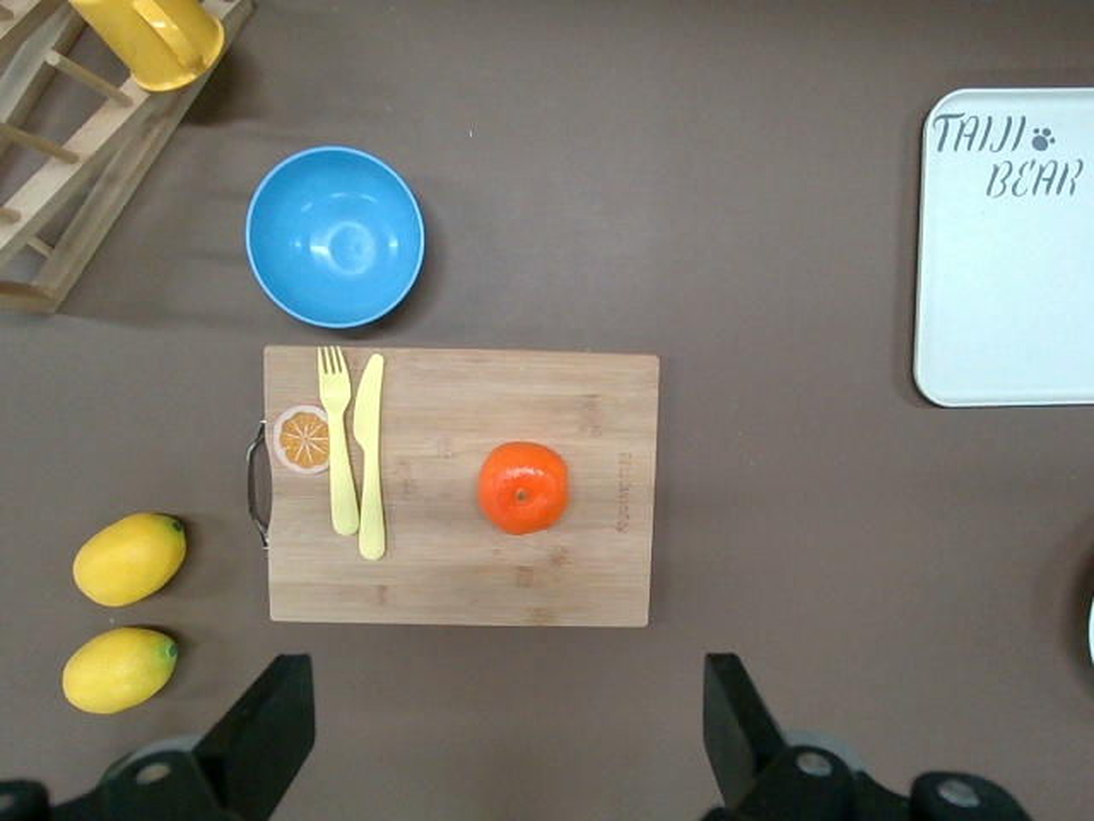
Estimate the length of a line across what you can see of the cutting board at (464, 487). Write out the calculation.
Actual size ≈ 32.4 cm
Edges: (271, 482), (653, 493)
Size in pixels = sqrt((653 - 271)^2 + (493 - 482)^2) = 382 px
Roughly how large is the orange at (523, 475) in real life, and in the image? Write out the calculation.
Actual size ≈ 7.2 cm
Edges: (523, 442), (523, 532)
Size in pixels = 532 - 442 = 90 px
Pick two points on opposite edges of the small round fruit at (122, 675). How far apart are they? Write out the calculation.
Actual size ≈ 6.3 cm
Edges: (103, 635), (137, 704)
Size in pixels = sqrt((137 - 103)^2 + (704 - 635)^2) = 77 px
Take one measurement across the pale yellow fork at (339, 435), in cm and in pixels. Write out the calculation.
Actual size ≈ 15.9 cm
Edges: (332, 346), (347, 535)
Size in pixels = sqrt((347 - 332)^2 + (535 - 346)^2) = 190 px
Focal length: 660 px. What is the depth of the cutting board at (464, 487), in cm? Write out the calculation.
Distance from the camera = focal length * actual size / size in pixels = 660 * 32.4 / 382 = 56.0 cm
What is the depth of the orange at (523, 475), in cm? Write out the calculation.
Distance from the camera = focal length * actual size / size in pixels = 660 * 7.2 / 90 = 52.8 cm
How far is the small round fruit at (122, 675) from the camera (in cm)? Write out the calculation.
Distance from the camera = focal length * actual size / size in pixels = 660 * 6.3 / 77 = 54.0 cm
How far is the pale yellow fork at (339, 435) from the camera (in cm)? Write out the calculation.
Distance from the camera = focal length * actual size / size in pixels = 660 * 15.9 / 190 = 55.2 cm
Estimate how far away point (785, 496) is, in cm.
58.6
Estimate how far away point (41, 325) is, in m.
0.55
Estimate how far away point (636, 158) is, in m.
0.55
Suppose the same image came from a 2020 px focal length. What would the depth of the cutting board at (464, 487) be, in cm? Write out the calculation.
Distance from the camera = focal length * actual size / size in pixels = 2020 * 32.4 / 382 = 171.3 cm
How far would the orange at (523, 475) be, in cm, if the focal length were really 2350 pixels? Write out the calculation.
Distance from the camera = focal length * actual size / size in pixels = 2350 * 7.2 / 90 = 188.0 cm
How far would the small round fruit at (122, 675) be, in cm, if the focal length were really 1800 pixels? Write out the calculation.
Distance from the camera = focal length * actual size / size in pixels = 1800 * 6.3 / 77 = 147.3 cm
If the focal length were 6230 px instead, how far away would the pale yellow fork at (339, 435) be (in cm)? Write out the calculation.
Distance from the camera = focal length * actual size / size in pixels = 6230 * 15.9 / 190 = 521.4 cm
